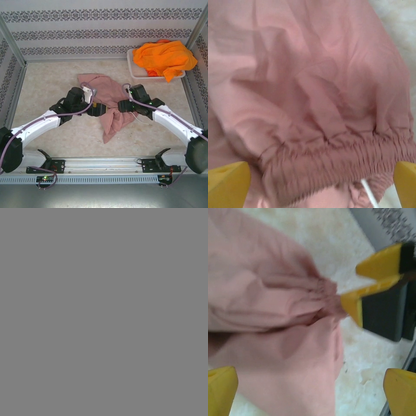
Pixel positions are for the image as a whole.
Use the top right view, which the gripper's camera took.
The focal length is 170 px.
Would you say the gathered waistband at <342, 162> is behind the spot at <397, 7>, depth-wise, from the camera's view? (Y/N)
N

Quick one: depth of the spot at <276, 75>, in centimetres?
roughly 17.9 cm

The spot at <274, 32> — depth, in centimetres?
roughly 19.4 cm

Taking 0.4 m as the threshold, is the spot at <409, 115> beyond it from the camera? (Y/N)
N

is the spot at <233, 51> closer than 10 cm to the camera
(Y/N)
N

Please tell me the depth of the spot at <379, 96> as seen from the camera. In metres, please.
roughly 0.155 m

